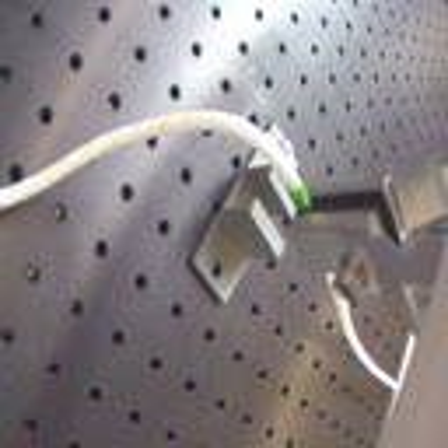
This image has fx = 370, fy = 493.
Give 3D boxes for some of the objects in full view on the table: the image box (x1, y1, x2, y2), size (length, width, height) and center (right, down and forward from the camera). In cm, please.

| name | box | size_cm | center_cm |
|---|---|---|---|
| metal bracket | [192, 154, 298, 301] | [6.7, 3.1, 2.9] | [1.5, 0.1, 20.9] |

